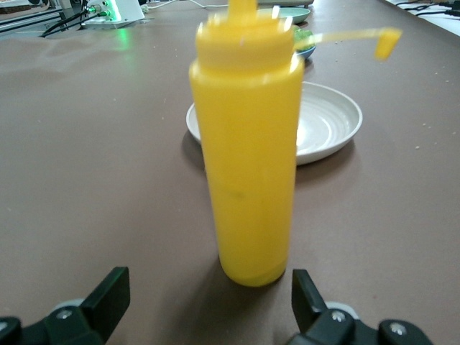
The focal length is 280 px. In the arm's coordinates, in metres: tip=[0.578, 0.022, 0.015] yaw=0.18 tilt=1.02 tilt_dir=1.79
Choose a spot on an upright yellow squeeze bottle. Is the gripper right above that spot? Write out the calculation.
Upright yellow squeeze bottle: at (246, 151)
Going straight down, the gripper lands at: (217, 294)
Gap right in the image ≈ 0.024 m
Gap up in the image ≈ 0.003 m
Image right, in the arm's axes = (cos(yaw), sin(yaw)) = (cos(0.18), sin(0.18)) = (0.984, 0.179)
Image up, in the arm's axes = (-sin(yaw), cos(yaw)) = (-0.179, 0.984)
Move = gap right · image right + gap up · image up = 0.024 · (0.984, 0.179) + 0.003 · (-0.179, 0.984) = (0.023, 0.007) m
New position = tip + move = (0.578, 0.022) + (0.023, 0.007) = (0.601, 0.029) m
Distance to move = √(0.023² + 0.007²) = 0.024 m
Lined up (within 0.02 m)? 0.024 ≥ 0.02, so no
